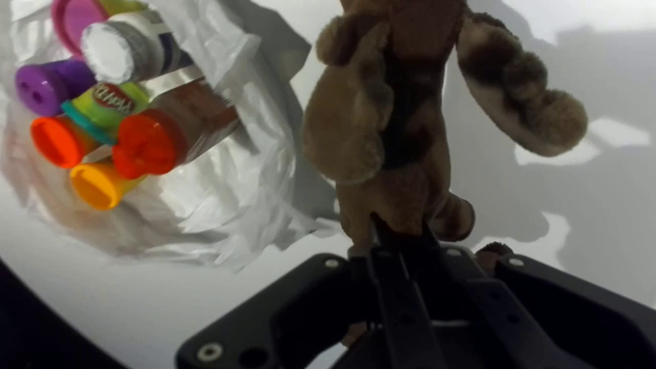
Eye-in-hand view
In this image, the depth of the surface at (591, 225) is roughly 30.5cm.
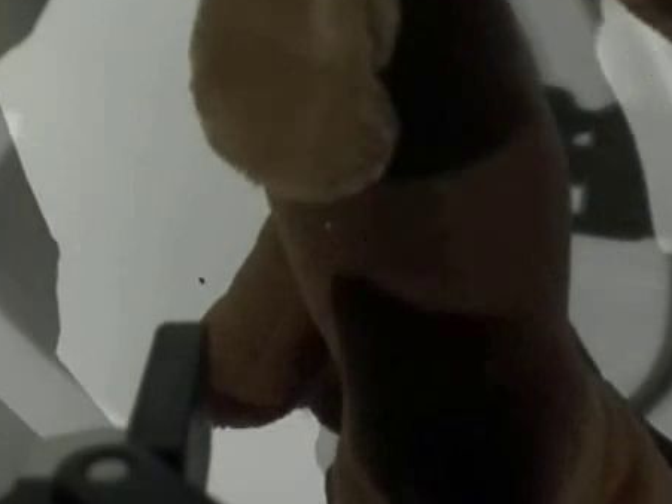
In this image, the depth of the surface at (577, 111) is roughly 24.4cm.
